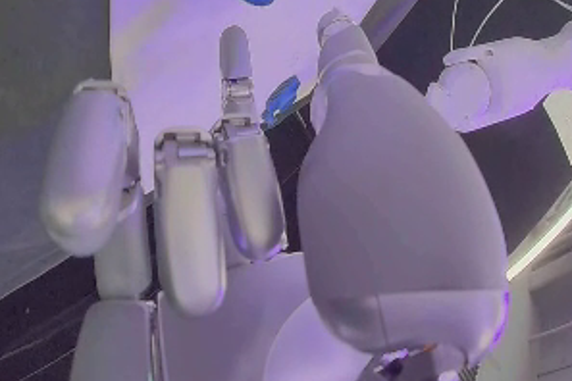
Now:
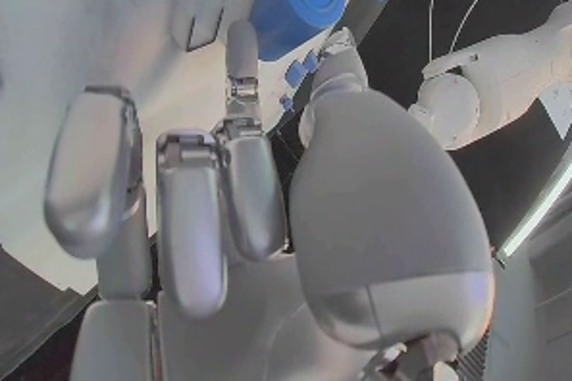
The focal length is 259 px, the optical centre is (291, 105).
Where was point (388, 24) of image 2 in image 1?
[414, 25]
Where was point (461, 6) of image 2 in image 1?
[483, 17]
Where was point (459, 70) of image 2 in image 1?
[475, 62]
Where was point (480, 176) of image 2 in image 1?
[489, 186]
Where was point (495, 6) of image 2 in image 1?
[515, 21]
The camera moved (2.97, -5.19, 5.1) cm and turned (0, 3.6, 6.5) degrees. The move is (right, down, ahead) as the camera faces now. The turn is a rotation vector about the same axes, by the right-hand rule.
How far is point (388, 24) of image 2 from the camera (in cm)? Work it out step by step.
Match in image 1: (414, 25)
Lens distortion: too large to triangulate
Depth by eye: about 73.7 cm
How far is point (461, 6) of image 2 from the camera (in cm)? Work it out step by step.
Match in image 1: (483, 17)
Lens distortion: too large to triangulate
Depth by eye: about 62.1 cm
